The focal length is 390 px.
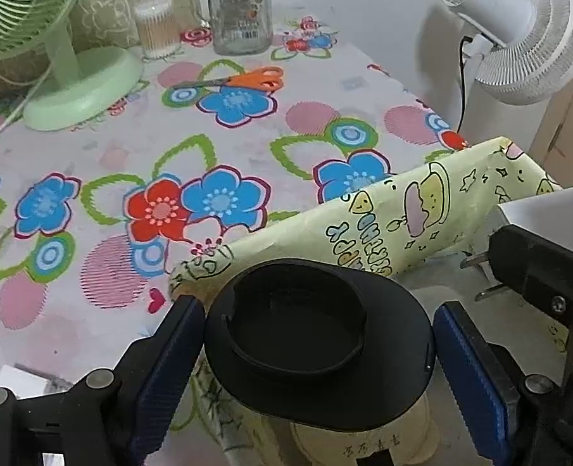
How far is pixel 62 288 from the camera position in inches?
10.24

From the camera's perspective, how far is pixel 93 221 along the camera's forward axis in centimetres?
29.8

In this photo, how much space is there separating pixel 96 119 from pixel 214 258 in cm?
32.9

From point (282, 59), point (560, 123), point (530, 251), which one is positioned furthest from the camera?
point (560, 123)

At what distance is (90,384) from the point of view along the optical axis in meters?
0.074

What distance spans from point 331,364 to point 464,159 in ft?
0.450

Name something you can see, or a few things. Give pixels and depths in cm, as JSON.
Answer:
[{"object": "bench", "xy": [72, 151], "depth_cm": 35.7}, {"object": "round black plastic lid", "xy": [313, 347], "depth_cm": 11.1}]

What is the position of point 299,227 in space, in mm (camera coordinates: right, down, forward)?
(6, -2, 164)

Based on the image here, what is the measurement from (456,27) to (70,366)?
0.890 metres

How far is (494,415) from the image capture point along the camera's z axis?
0.064m

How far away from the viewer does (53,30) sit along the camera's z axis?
0.295 m

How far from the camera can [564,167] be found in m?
1.046

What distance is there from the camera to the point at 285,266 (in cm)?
11.6

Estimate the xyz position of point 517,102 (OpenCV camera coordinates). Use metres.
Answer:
(0.419, -0.233, 0.590)

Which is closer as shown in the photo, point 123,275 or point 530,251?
point 530,251

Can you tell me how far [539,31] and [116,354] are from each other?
0.730 meters

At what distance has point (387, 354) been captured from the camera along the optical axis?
0.109m

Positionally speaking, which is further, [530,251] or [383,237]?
[383,237]
